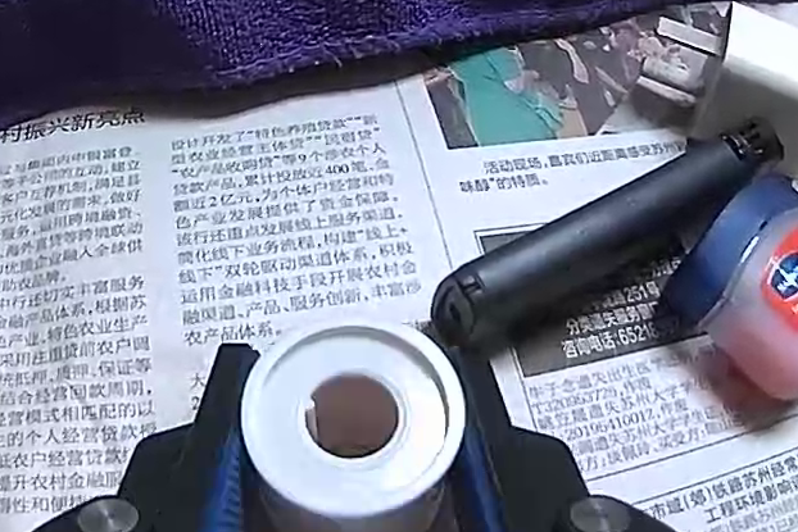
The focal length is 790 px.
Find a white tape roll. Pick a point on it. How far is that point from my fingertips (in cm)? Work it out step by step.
Where the fingertips would meet: at (347, 376), depth ≈ 13.1 cm
White tape roll: at (353, 440), depth ≈ 10.2 cm
Forward = object depth - fingertip depth = 10.2 - 13.1 = -2.9 cm
Right of the fingertips ≈ 0.1 cm
Down from the fingertips ≈ 0.1 cm
Distance = sqrt(forward^2 + right^2 + down^2) = sqrt((-2.9)^2 + 0.1^2 + 0.1^2) = 2.9 cm
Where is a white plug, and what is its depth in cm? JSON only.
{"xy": [767, 73], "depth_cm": 14.5}
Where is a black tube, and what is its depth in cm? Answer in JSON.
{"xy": [601, 254], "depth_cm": 12.9}
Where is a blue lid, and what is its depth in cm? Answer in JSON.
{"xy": [728, 245], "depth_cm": 12.5}
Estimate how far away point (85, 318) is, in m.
0.134
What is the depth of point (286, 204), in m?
0.151
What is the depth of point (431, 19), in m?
0.169
